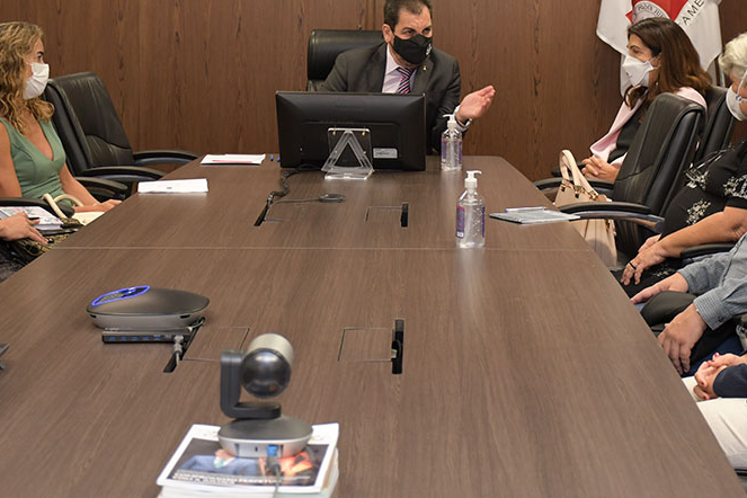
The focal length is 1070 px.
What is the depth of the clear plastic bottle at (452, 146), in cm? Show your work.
Edges: (452, 114), (450, 171)
Actual size ≈ 22.1 cm
Size in pixels = √((452 - 450)² + (171 - 114)²) = 57 px
Depth = focal length · actual size / size in pixels = 1070 · 22.1 / 57 = 414.9 cm
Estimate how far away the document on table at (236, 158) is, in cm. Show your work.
Edges: (201, 159), (264, 159)
Actual size ≈ 25.6 cm
Size in pixels = 264 - 201 = 63 px
Depth = focal length · actual size / size in pixels = 1070 · 25.6 / 63 = 434.8 cm
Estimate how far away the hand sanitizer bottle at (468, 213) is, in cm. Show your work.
Edges: (470, 171), (470, 248)
Actual size ≈ 20.0 cm
Size in pixels = 248 - 171 = 77 px
Depth = focal length · actual size / size in pixels = 1070 · 20.0 / 77 = 277.9 cm
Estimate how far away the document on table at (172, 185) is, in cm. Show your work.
Edges: (137, 188), (208, 185)
Actual size ≈ 24.2 cm
Size in pixels = √((208 - 137)² + (188 - 185)²) = 71 px
Depth = focal length · actual size / size in pixels = 1070 · 24.2 / 71 = 364.7 cm
